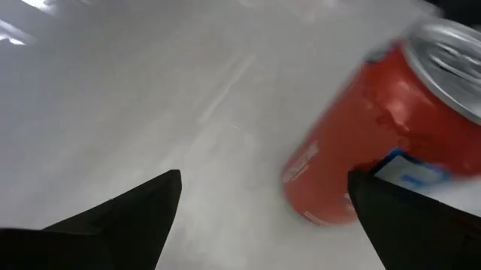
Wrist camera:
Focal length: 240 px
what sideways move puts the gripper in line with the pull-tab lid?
2.7 inches to the right
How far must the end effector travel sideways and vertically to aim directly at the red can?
2.0 inches to the right, then 1.4 inches up
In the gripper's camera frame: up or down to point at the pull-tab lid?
Up
